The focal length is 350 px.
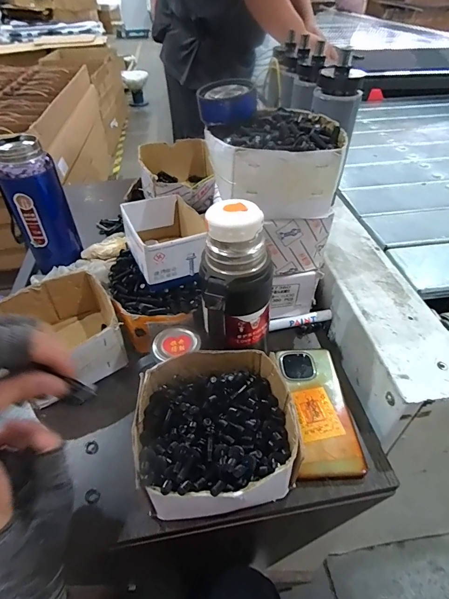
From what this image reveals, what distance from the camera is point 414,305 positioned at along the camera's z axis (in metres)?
0.459

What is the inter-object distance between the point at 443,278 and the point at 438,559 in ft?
2.391

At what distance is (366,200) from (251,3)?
0.682m

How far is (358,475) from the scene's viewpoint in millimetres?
359

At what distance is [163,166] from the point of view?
0.696 metres

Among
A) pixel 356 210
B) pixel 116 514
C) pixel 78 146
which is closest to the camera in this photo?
pixel 116 514

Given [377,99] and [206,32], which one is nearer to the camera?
[206,32]

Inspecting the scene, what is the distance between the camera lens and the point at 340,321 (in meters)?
0.492

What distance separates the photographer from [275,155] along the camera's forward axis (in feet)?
1.200

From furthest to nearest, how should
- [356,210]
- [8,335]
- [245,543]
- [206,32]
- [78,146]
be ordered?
1. [78,146]
2. [206,32]
3. [356,210]
4. [245,543]
5. [8,335]

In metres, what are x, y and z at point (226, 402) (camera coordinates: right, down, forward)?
(0.002, 0.109, 0.367)

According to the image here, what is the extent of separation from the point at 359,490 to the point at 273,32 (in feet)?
3.694

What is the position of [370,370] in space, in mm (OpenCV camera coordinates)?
(176, 86, 419)

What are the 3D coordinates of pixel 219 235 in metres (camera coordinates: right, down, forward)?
(-0.004, -0.057, 0.310)

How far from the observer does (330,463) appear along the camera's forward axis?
1.189ft

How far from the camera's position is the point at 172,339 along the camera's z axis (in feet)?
1.417

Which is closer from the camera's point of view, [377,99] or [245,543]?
[245,543]

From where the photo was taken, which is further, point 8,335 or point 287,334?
point 287,334

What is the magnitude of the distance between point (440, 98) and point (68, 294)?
1.316 meters

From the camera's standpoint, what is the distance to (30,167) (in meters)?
0.481

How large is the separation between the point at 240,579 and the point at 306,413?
0.834ft

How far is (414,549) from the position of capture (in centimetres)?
83.5

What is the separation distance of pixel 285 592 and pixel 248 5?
146.3cm
